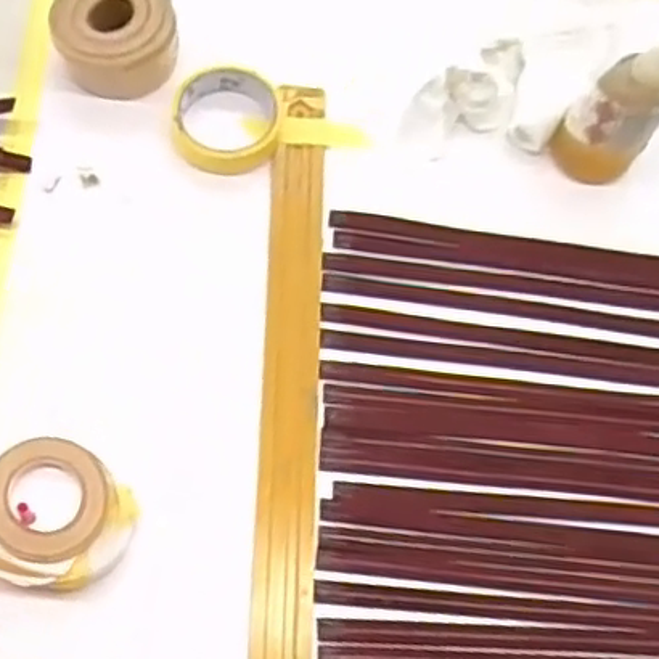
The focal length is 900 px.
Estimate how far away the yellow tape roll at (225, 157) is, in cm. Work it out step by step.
Edges: (171, 117), (280, 117)
Real span: about 9.1 cm
Span in pixels = 280 - 171 = 109 px
Distance from the camera = focal length * real span / span in pixels = 900 * 9.1 / 109 = 75.1 cm
